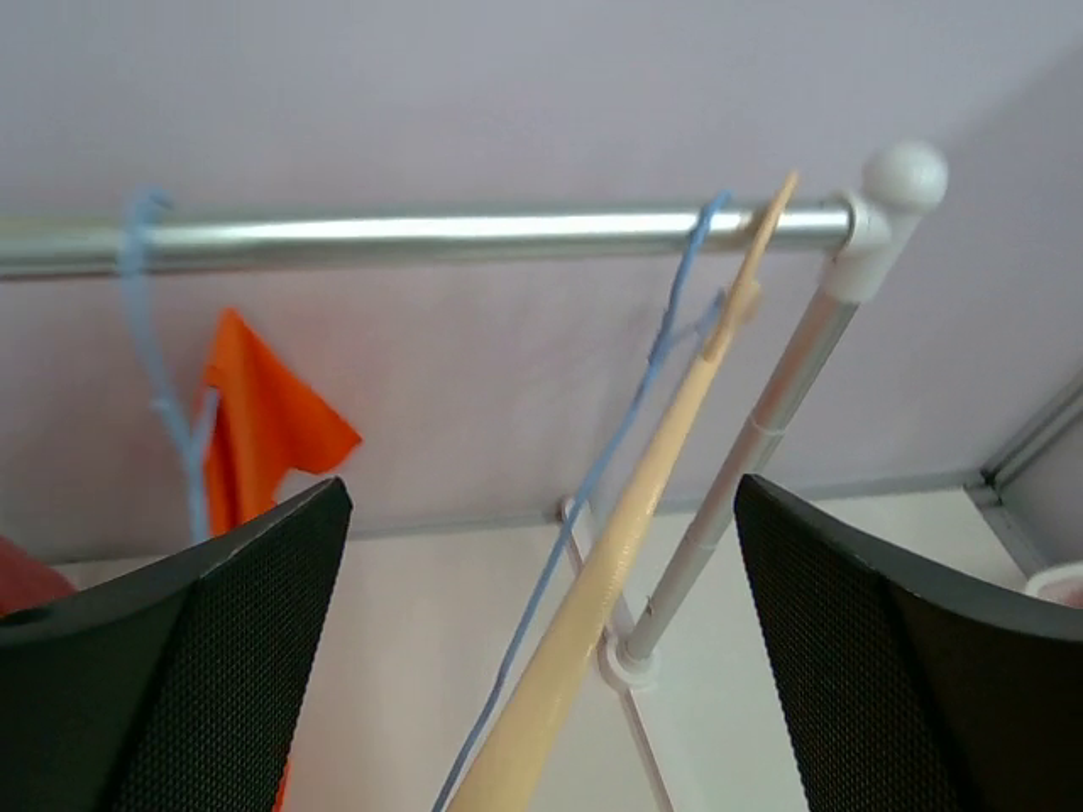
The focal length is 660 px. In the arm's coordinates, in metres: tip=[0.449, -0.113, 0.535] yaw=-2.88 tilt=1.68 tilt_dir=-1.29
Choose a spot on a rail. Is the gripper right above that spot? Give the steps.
Rail: pixel (423, 232)
Going straight down, the gripper lands: below the image
Offset right in the image: about -0.038 m
Offset up in the image: about 0.097 m
Image right, in the arm's axes = (cos(yaw), sin(yaw)) = (cos(-2.88), sin(-2.88)) = (-0.966, -0.259)
Image up, in the arm's axes = (-sin(yaw), cos(yaw)) = (0.259, -0.966)
Move = offset right * image right + offset up * image up = -0.038 * (-0.966, -0.259) + 0.097 * (0.259, -0.966) = (0.062, -0.084) m
New position = tip + move = (0.449, -0.113) + (0.062, -0.084) = (0.511, -0.197) m
Distance to move = sqrt(0.062^2 + (-0.084)^2) = 0.104 m
Lined up (within 0.02 m)? 0.104 >= 0.02, so no
